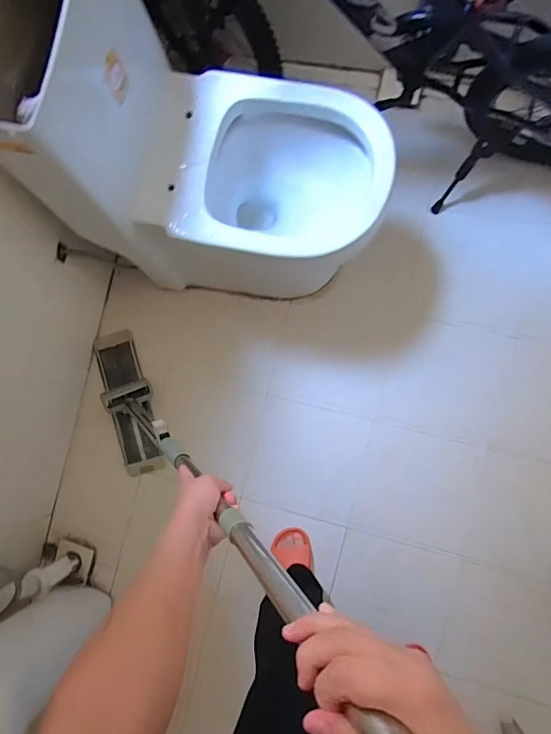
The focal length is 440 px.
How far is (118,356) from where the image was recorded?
4.148 ft

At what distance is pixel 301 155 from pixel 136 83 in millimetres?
396

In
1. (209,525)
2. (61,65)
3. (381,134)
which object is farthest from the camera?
(381,134)

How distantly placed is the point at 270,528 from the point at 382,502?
314 millimetres

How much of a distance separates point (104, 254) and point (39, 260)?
20.2 centimetres

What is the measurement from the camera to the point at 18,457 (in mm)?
1004

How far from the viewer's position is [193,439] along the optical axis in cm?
123.2

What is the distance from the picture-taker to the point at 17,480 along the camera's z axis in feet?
3.32

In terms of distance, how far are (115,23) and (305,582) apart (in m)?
1.26

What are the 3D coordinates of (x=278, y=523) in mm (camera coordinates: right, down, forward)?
(5, 446, 1215)

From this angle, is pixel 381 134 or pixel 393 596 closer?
pixel 381 134

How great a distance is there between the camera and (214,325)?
4.175 feet

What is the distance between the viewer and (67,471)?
4.045 ft

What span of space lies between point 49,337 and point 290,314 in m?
0.64

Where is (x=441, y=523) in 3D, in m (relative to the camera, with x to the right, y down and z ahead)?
(0.435, 0.423, 1.191)

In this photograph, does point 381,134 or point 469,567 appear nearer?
point 381,134

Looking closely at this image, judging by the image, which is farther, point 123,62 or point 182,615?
point 123,62

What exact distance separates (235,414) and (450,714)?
1045 millimetres

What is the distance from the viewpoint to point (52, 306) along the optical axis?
1.05m

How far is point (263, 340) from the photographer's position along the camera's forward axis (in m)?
1.27

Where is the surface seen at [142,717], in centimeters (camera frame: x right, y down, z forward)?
(-9.8, 26.0, 29.4)

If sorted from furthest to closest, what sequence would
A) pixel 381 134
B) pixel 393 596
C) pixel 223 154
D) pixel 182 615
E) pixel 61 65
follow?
pixel 393 596 → pixel 223 154 → pixel 381 134 → pixel 61 65 → pixel 182 615

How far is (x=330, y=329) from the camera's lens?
1262mm
